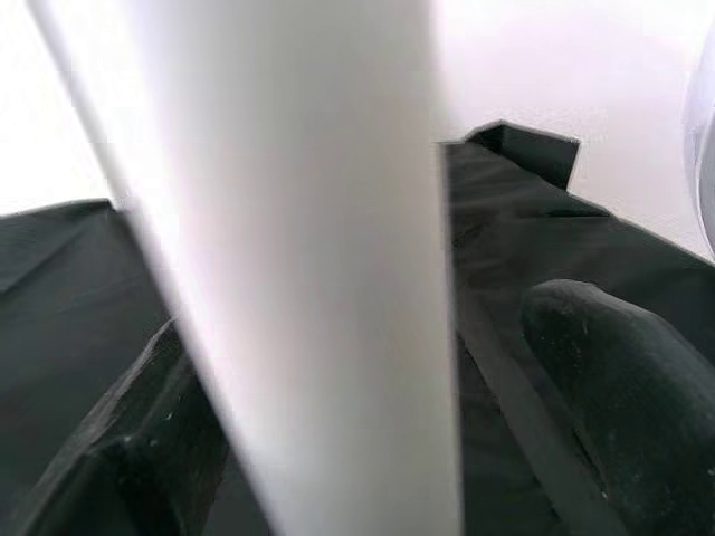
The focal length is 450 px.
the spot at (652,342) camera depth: 2.7 in.
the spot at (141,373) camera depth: 2.7 in.
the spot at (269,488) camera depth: 2.7 in.
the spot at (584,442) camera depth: 3.4 in.
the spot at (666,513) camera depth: 2.4 in.
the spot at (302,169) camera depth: 3.3 in.
